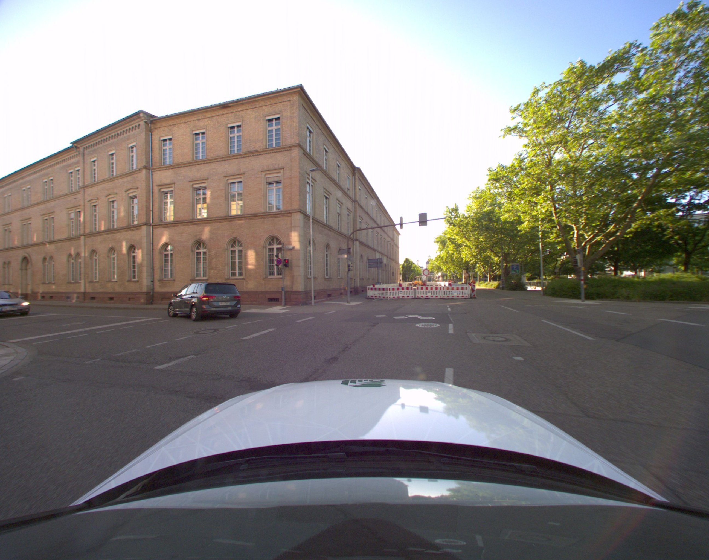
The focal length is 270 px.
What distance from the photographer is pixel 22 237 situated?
29.7 m

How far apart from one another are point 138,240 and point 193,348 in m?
19.2

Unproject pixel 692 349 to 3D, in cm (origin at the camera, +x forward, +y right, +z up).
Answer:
(539, 677, -142)

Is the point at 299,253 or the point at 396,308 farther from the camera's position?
the point at 299,253

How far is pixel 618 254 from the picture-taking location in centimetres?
3142

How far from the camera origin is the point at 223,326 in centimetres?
927

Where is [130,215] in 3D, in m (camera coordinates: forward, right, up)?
(20.89, -18.01, 4.87)

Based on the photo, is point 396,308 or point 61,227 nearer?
point 396,308

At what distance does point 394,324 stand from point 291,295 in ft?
31.2

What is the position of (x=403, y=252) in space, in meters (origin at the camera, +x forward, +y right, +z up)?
(69.49, 11.47, 6.75)

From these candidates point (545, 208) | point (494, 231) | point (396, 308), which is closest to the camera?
point (396, 308)

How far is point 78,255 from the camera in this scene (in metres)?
24.8

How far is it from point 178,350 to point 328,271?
52.8ft

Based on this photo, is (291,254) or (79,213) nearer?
(291,254)

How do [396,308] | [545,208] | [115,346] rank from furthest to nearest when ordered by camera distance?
[545,208] → [396,308] → [115,346]

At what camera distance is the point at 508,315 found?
35.1ft

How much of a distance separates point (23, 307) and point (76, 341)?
11760mm

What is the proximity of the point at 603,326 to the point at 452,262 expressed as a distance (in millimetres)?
66006

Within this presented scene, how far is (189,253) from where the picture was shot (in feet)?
62.1

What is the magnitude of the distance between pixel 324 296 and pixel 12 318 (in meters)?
16.3

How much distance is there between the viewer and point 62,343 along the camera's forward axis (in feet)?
24.9

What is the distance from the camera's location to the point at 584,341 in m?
6.16

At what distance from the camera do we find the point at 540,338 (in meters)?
6.58
